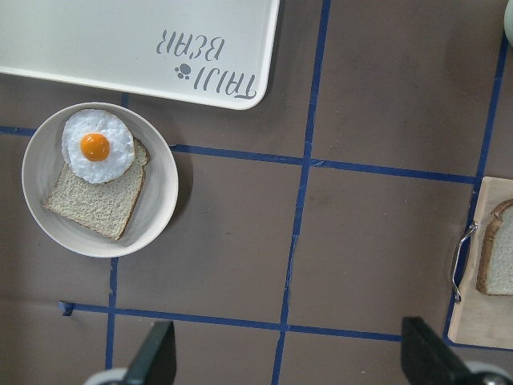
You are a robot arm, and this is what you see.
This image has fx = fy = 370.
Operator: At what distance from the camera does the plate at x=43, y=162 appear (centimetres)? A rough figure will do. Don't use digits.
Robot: Forty-nine centimetres
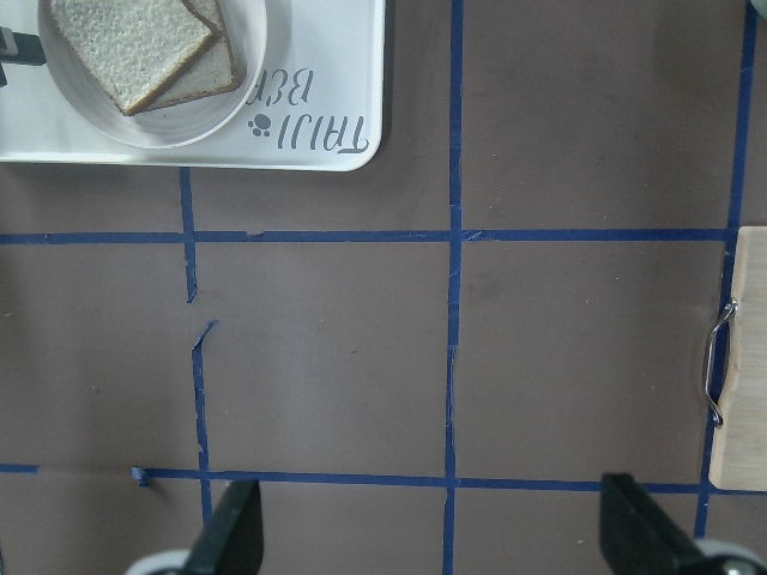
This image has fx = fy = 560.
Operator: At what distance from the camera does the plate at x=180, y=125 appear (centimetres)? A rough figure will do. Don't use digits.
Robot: Fifty centimetres
